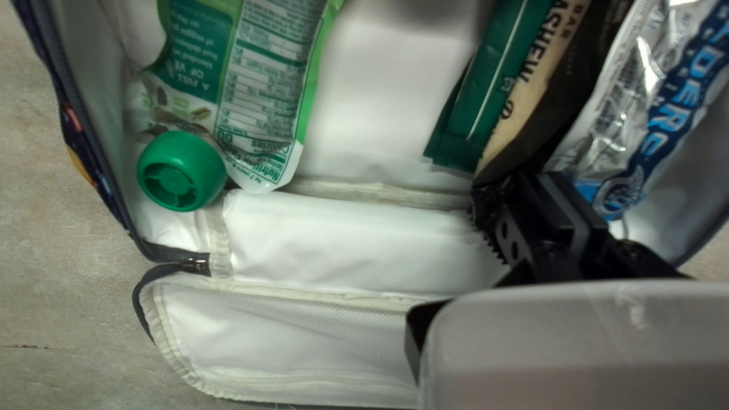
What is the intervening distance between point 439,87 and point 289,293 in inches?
4.92

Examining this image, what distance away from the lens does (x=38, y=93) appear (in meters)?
0.203

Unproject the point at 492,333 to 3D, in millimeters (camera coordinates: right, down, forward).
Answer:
(22, 22, 72)

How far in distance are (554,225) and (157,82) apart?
0.151m

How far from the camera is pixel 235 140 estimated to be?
171 mm

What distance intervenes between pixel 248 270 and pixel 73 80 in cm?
10.8

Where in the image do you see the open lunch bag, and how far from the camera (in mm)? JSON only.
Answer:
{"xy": [353, 245], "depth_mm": 186}

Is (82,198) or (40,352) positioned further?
(40,352)

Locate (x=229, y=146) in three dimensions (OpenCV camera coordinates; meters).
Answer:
(-0.058, -0.026, 0.174)

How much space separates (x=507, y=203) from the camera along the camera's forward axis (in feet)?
0.477

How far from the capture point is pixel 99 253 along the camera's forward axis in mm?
263

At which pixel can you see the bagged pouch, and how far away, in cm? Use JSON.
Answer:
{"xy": [239, 85], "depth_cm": 15.8}

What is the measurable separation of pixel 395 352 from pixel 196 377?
15.3 centimetres

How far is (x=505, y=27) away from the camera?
0.157 metres

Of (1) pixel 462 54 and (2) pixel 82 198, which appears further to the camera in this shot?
(2) pixel 82 198

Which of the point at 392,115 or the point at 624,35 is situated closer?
the point at 624,35

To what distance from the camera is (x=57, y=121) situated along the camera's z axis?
21.1 cm

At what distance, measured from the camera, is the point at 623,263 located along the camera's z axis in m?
0.107

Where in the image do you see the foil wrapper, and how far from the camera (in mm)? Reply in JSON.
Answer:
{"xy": [615, 103], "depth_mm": 137}

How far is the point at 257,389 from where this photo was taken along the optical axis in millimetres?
309
